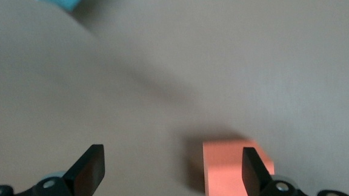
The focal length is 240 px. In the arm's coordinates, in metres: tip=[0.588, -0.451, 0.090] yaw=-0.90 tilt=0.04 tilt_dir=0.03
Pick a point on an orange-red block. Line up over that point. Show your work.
Orange-red block: at (226, 172)
Spot straight below the gripper: (177, 121)
Offset right in the picture ≈ 0.043 m
Offset up in the picture ≈ -0.029 m
Picture right, in the arm's axes = (cos(yaw), sin(yaw)) = (cos(-0.90), sin(-0.90)) = (0.622, -0.783)
Picture up, in the arm's axes = (-sin(yaw), cos(yaw)) = (0.783, 0.622)
Move = offset right × picture right + offset up × picture up = 0.043 × (0.622, -0.783) + (-0.029) × (0.783, 0.622) = (0.004, -0.052) m
Goal = tip + move = (0.588, -0.451) + (0.004, -0.052) = (0.592, -0.503) m
Length of the move = √(0.004² + (-0.052)²) = 0.052 m
Lined up before moving (within 0.02 m)? 0.052 ≥ 0.02, so no
